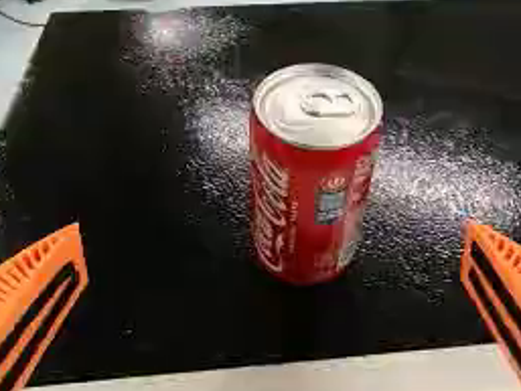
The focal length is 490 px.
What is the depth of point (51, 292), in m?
0.16
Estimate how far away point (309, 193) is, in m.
0.21
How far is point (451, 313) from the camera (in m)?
0.25
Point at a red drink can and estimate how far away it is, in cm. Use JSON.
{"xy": [311, 183], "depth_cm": 20.4}
